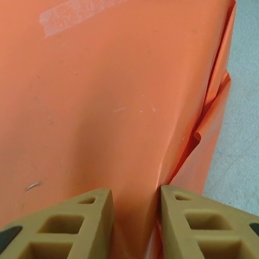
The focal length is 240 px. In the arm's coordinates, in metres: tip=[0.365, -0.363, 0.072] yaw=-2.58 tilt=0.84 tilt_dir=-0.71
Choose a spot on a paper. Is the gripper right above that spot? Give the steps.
Paper: pixel (91, 86)
Spot straight below the gripper: (134, 197)
Error right in the image ≈ -0.015 m
Error up in the image ≈ 0.045 m
Image right, in the arm's axes = (cos(yaw), sin(yaw)) = (cos(-2.58), sin(-2.58)) = (-0.846, -0.533)
Image up, in the arm's axes = (-sin(yaw), cos(yaw)) = (0.533, -0.846)
Move = error right * image right + error up * image up = -0.015 * (-0.846, -0.533) + 0.045 * (0.533, -0.846) = (0.037, -0.030) m
Goal = tip + move = (0.365, -0.363) + (0.037, -0.030) = (0.402, -0.393) m
Distance to move = sqrt(0.037^2 + (-0.030)^2) = 0.048 m
Lined up (within 0.02 m)? 0.048 >= 0.02, so no
